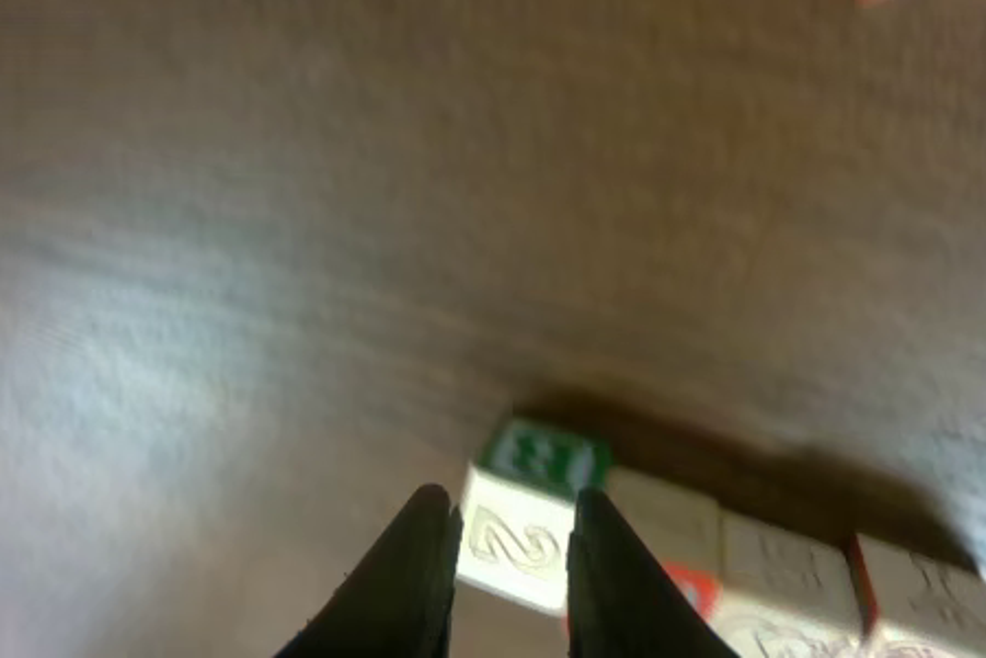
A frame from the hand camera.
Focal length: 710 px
Operator: With image rows numbered from the top starting at zero, is the row number of the green-B block @ x=540, y=457 smaller than that of the pale block @ x=787, y=615? Return JSON.
Robot: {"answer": "yes"}
Operator: A graduated filter darkens the photo progressively toward its top edge. Which of the pale block @ x=787, y=615 or the green-B block @ x=540, y=457 gets darkened more? Return JSON.
Robot: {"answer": "the green-B block"}
Operator: Would pulling the green-B block @ x=540, y=457 toward the pale block @ x=787, y=615 mean dragging it to the right in the image? Return JSON.
Robot: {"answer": "yes"}
Operator: Which should a helper touch first if told to work through the objects from left to right in this photo, the green-B block @ x=540, y=457 or the pale block @ x=787, y=615? Return JSON.
Robot: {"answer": "the green-B block"}
